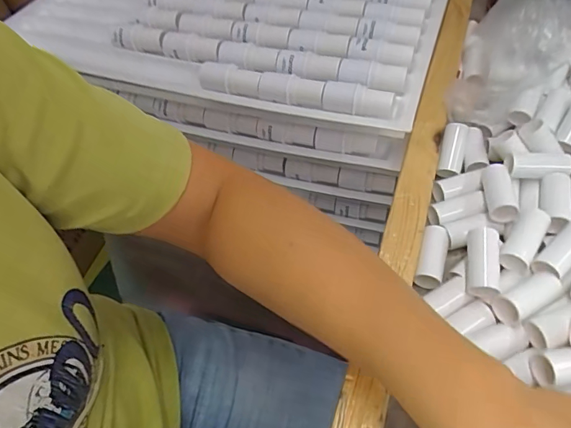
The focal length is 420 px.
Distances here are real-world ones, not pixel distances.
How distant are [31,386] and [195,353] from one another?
214mm

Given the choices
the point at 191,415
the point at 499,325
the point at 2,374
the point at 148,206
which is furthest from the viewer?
the point at 191,415

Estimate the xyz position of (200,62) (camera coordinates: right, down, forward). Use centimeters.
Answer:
(-8.0, -14.2, 40.3)

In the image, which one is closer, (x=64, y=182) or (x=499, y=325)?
(x=64, y=182)

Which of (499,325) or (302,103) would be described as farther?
(302,103)

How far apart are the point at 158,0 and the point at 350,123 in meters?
0.254

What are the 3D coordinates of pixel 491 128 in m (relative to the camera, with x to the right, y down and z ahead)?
(0.189, -0.078, 0.382)

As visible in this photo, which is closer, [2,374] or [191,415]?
[2,374]

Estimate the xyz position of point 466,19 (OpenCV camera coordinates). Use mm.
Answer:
(209, -225, 481)

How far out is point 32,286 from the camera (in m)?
0.224

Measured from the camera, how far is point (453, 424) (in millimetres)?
178

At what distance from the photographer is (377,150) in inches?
15.12

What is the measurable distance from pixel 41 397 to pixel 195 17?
1.172ft

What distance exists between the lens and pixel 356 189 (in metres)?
0.428

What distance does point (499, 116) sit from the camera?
0.358 meters

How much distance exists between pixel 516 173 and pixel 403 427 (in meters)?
0.215

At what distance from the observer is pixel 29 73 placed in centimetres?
21.8

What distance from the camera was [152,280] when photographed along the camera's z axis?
748 mm

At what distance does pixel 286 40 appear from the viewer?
15.50 inches

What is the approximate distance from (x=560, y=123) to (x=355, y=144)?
174mm

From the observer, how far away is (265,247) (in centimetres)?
25.8

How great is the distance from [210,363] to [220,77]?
26.9 cm

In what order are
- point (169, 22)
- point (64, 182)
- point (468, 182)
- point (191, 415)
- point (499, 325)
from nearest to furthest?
1. point (64, 182)
2. point (499, 325)
3. point (468, 182)
4. point (191, 415)
5. point (169, 22)
